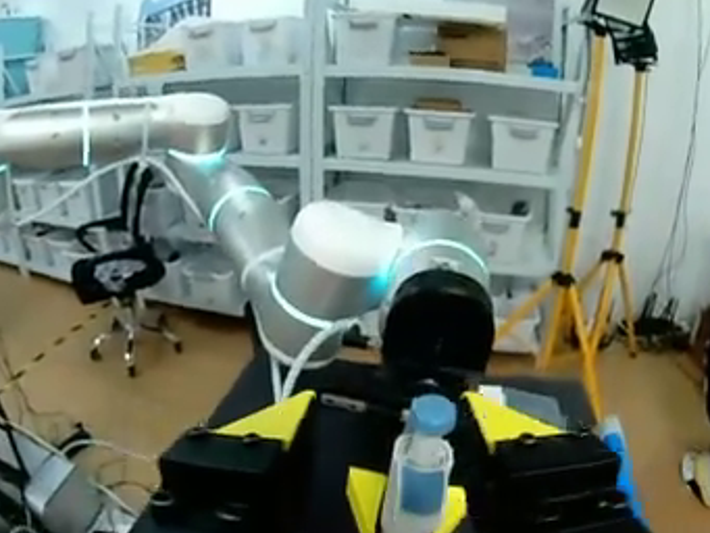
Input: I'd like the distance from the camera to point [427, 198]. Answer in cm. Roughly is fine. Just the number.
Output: 201
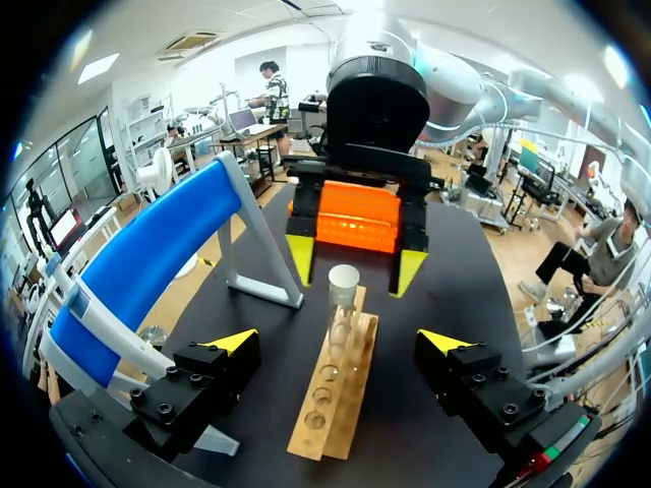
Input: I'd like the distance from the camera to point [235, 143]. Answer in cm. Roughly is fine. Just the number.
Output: 151
